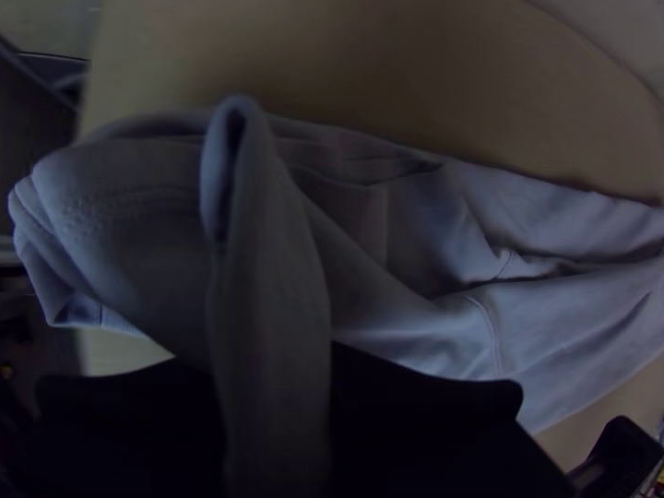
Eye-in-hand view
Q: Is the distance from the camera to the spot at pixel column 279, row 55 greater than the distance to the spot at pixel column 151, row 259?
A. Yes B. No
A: A.
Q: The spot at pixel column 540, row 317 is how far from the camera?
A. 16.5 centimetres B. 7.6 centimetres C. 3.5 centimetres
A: A.
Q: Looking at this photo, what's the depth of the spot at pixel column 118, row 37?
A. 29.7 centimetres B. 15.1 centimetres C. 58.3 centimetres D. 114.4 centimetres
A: B.
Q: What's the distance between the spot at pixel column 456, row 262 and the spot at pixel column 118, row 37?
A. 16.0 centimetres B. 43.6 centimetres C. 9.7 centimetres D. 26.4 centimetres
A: D.
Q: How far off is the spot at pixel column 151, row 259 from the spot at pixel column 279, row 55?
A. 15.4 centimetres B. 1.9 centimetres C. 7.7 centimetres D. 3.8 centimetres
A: A.
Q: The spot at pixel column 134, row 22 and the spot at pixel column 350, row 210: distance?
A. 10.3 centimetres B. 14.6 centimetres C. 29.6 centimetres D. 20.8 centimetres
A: D.
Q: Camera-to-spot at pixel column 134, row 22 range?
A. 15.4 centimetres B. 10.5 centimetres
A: A.
